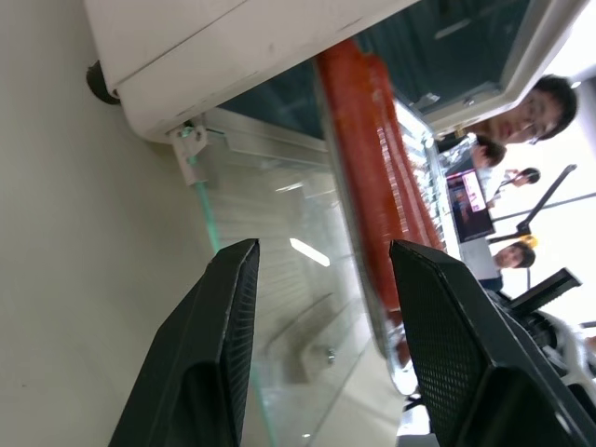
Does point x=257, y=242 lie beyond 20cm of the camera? no
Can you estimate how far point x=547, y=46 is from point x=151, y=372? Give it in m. roughly 0.292m
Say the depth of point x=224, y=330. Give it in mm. roughly 64mm
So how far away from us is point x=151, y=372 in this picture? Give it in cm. roughly 6.0cm
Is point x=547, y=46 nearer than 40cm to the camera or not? yes
